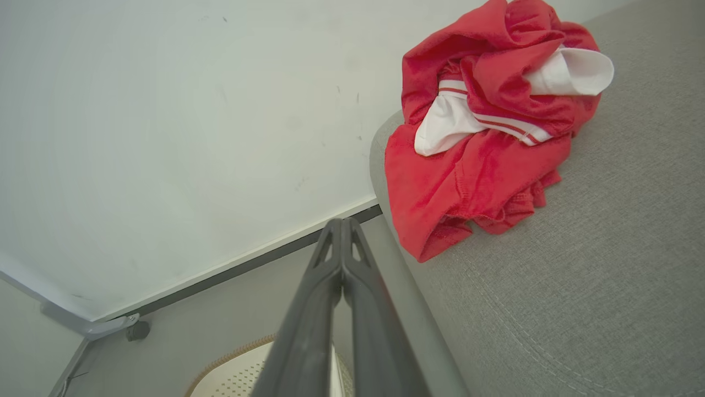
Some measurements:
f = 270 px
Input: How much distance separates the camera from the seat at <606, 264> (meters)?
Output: 0.180 m.
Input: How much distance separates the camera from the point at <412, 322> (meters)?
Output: 0.555 m.
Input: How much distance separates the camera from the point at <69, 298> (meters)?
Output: 0.836 m.
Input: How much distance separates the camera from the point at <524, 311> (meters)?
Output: 0.200 m.
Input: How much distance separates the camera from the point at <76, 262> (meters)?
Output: 0.767 m.
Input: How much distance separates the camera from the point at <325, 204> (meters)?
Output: 0.773 m.
